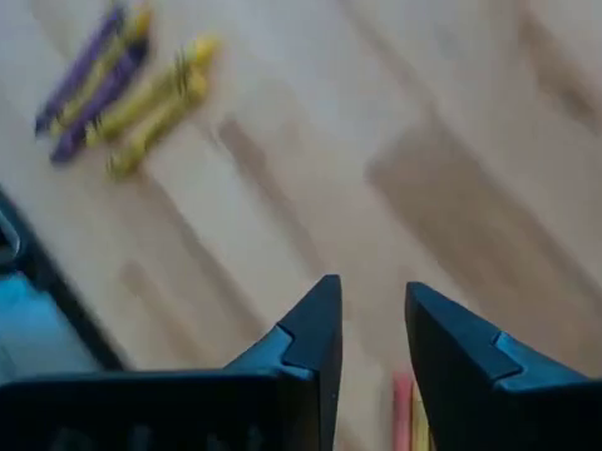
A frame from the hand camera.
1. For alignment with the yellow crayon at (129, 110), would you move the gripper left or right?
left
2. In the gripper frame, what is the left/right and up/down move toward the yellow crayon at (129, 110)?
left 12.1 cm, up 3.8 cm
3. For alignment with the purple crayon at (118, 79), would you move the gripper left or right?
left
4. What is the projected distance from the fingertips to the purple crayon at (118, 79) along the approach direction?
12.4 cm
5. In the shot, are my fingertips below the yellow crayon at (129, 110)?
yes
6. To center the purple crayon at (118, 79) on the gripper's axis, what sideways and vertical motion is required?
left 12.7 cm, up 5.3 cm
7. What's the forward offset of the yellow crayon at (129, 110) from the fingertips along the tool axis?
11.8 cm
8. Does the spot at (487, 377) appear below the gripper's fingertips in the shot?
yes
